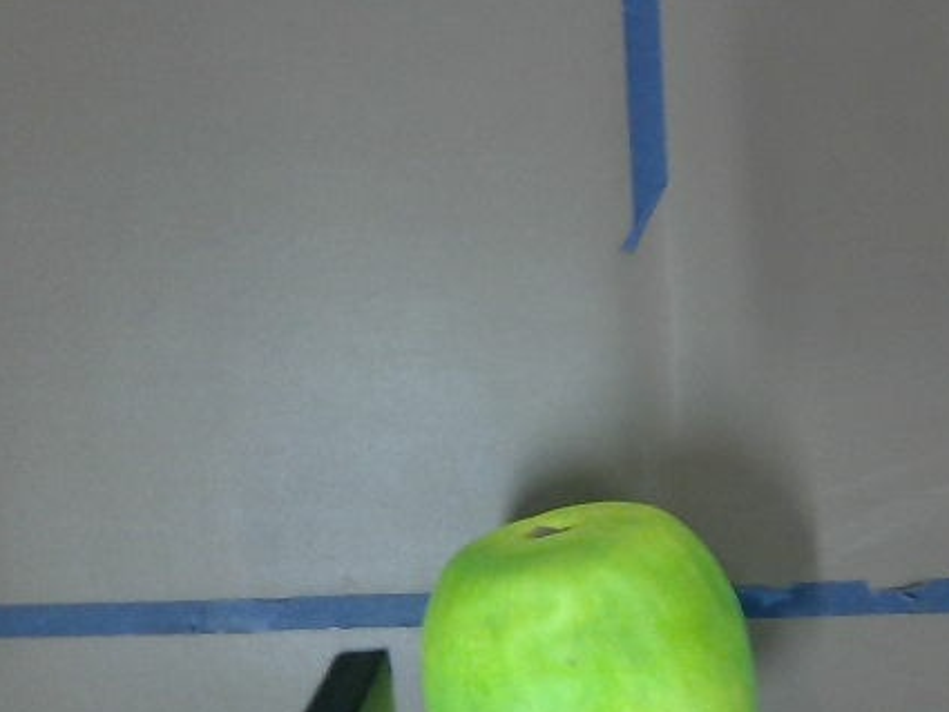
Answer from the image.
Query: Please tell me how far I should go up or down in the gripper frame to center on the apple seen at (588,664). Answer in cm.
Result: down: 3.4
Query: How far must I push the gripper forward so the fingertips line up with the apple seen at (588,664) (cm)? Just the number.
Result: 7.3
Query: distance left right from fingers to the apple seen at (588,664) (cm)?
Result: left: 2.1
